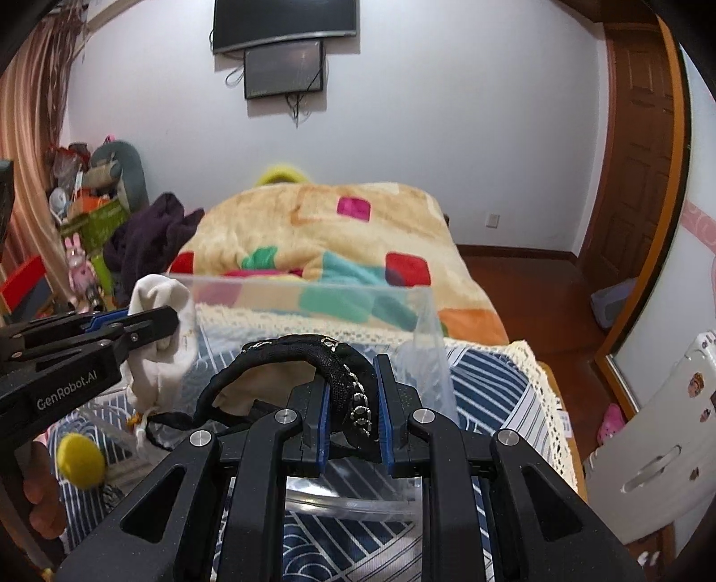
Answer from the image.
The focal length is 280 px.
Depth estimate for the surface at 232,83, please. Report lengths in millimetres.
1013 mm
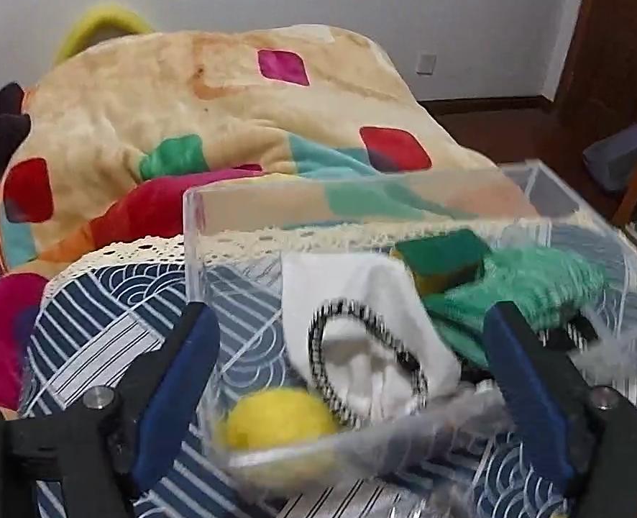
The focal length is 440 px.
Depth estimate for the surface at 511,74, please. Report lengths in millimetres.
1959 mm
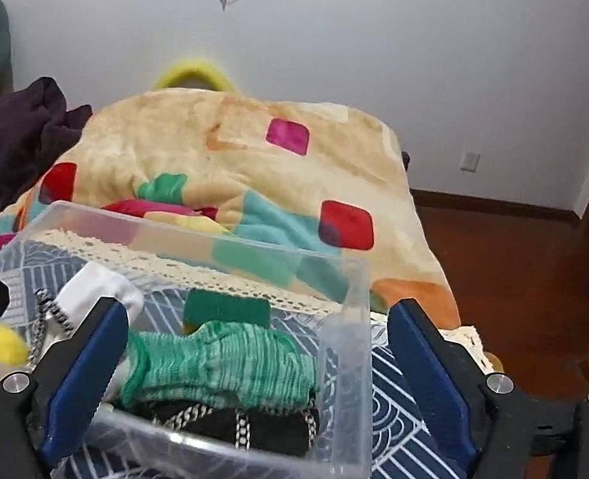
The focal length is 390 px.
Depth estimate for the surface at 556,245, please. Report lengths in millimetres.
1692 mm
